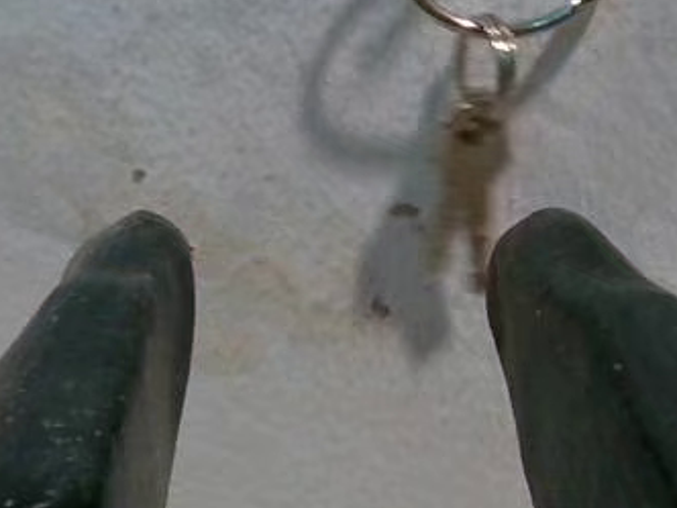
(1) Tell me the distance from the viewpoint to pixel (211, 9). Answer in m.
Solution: 0.168 m
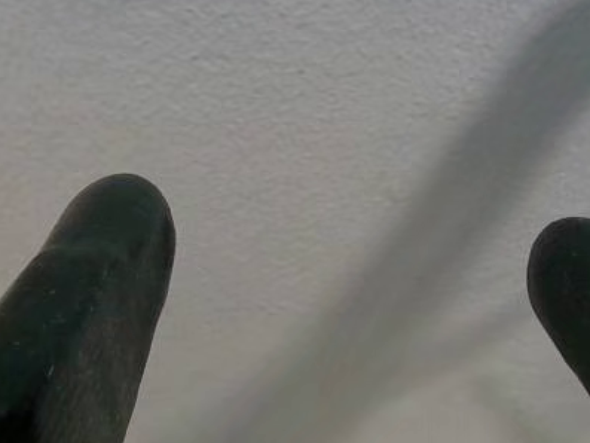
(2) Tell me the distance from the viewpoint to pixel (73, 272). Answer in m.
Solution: 0.071 m
